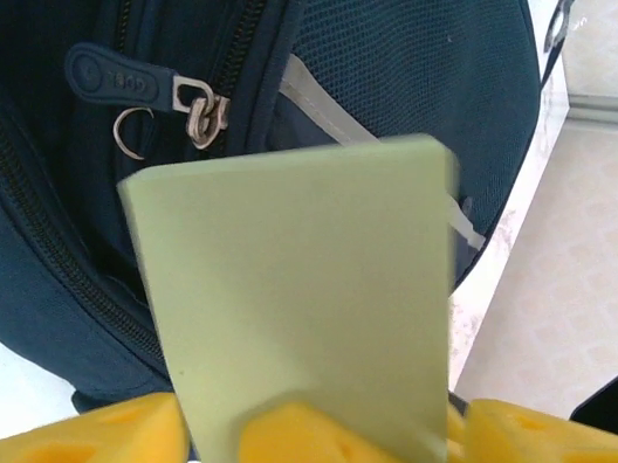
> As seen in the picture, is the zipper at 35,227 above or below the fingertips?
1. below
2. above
2.
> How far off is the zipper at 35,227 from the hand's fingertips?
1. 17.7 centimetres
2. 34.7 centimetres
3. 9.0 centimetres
3.
